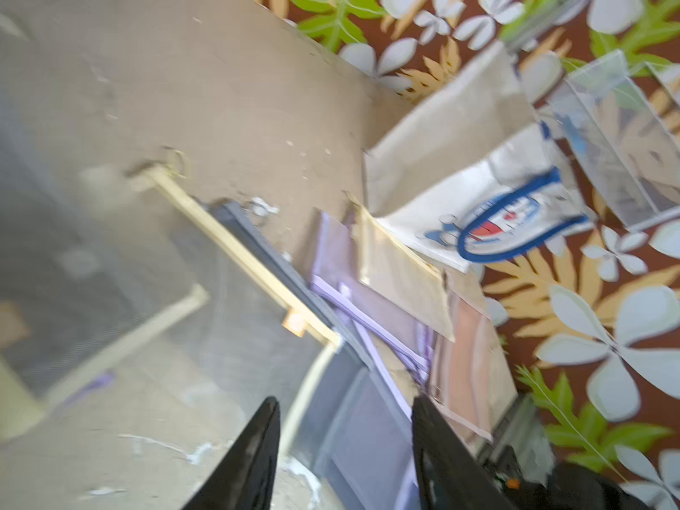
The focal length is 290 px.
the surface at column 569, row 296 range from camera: 60.1 cm
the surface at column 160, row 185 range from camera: 24.0 cm
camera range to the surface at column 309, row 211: 36.4 cm
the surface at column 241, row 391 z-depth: 24.4 cm
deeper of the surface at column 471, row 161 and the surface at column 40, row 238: the surface at column 471, row 161
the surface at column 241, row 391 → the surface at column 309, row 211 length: 20.4 cm
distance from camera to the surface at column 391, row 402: 33.0 cm
